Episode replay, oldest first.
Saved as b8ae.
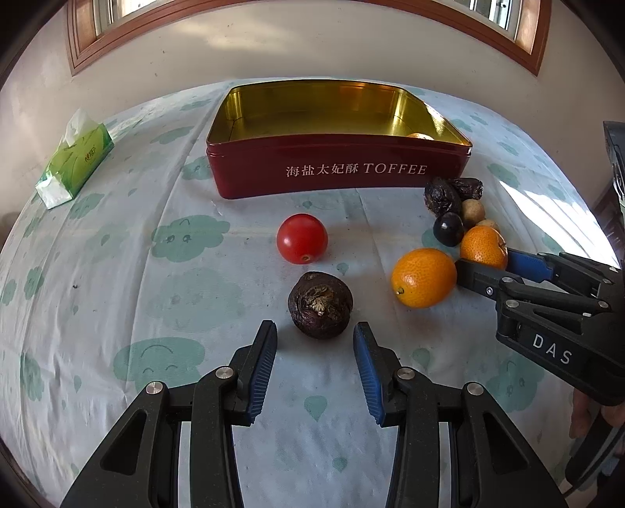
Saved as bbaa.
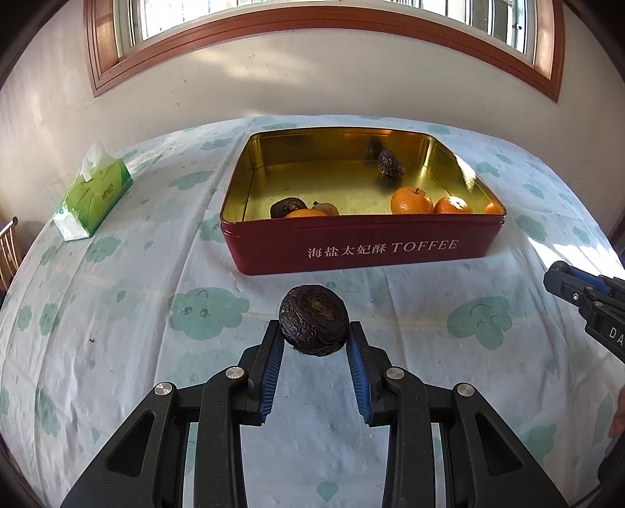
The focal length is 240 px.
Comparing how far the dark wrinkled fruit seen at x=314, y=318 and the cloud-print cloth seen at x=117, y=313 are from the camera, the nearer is the dark wrinkled fruit.
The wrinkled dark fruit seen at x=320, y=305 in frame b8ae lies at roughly 11.5 centimetres from the camera.
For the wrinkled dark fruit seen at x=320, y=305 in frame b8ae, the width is 3.3 centimetres.
